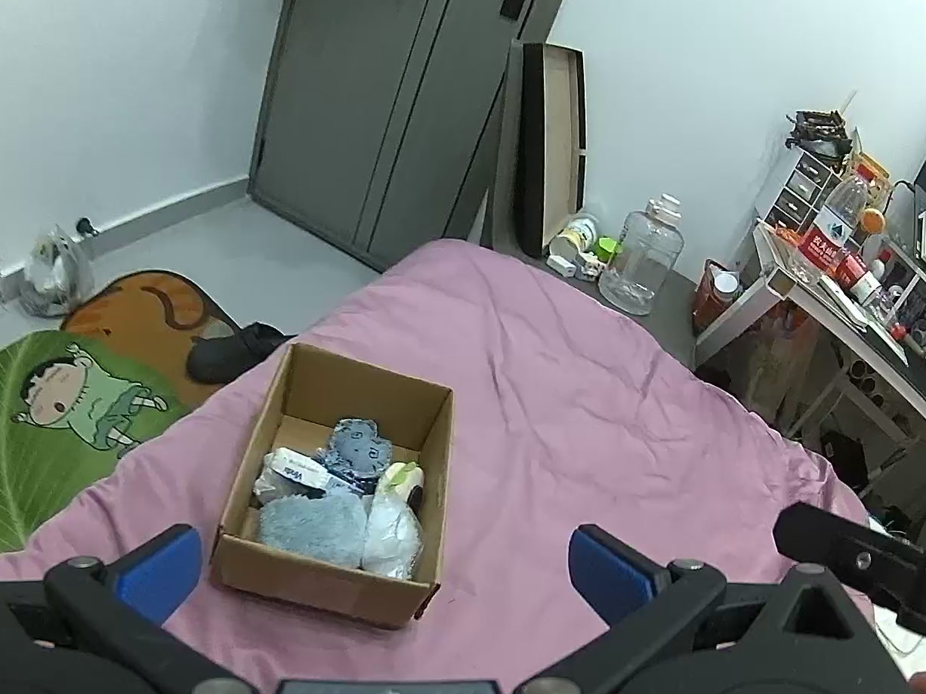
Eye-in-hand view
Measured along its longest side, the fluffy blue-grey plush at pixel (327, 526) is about three inches.
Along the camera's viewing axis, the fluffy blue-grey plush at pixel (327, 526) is fifteen inches out.
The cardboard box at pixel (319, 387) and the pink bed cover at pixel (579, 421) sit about thirteen inches from each other.
